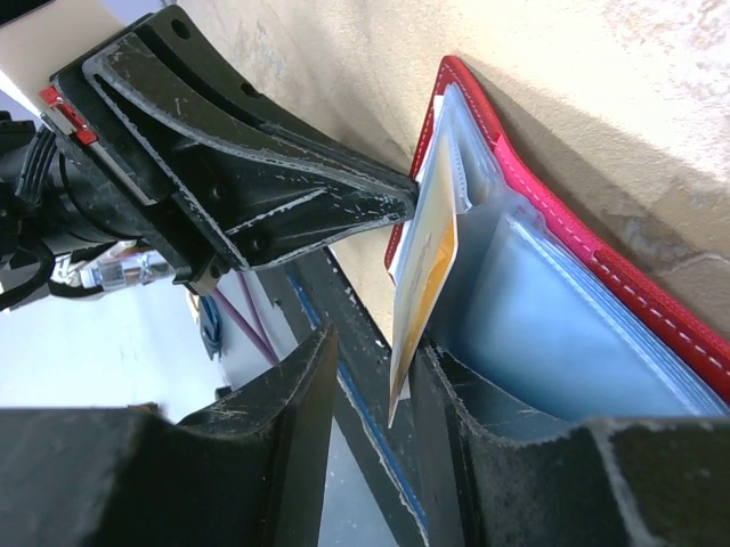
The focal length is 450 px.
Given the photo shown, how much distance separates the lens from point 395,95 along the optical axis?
0.190 m

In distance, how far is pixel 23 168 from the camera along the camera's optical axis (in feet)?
0.645

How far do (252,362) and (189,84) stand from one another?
0.421 metres

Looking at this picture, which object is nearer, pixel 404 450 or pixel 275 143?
pixel 275 143

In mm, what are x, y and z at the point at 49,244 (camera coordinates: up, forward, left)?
(18, 218, 160)

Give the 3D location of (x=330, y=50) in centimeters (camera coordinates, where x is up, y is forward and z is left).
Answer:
(11.7, 22.8, 2.2)

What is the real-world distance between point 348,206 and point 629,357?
118 mm

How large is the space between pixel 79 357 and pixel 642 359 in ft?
9.542

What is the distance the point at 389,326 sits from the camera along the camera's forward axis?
24.3 centimetres

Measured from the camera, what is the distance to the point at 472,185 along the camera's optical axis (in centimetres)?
13.3

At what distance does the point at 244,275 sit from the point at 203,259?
28.3cm

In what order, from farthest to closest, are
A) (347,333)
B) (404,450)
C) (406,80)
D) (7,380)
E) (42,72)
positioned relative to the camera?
(7,380)
(347,333)
(404,450)
(406,80)
(42,72)

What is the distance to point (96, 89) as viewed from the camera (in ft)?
0.479

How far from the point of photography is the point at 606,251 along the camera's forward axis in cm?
11.1

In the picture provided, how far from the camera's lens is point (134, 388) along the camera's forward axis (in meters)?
2.408

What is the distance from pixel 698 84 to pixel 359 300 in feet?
0.645

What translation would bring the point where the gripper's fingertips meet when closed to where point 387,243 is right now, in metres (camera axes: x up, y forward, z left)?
(0.036, 0.075, -0.008)

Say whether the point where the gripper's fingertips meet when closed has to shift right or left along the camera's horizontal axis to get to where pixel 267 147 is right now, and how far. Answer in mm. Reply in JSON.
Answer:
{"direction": "left", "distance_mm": 38}

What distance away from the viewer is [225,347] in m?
0.692

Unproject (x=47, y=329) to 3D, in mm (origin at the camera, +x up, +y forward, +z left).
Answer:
(-277, 2487, 1832)

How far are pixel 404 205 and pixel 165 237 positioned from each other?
0.098 metres

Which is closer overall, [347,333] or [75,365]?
[347,333]

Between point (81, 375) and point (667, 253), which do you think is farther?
point (81, 375)

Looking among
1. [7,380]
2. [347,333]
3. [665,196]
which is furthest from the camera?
[7,380]

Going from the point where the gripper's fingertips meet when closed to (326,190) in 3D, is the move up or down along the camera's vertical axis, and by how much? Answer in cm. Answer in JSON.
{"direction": "up", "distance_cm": 5.4}

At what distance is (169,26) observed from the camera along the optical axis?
0.535 ft

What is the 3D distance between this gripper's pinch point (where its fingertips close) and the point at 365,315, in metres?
0.114
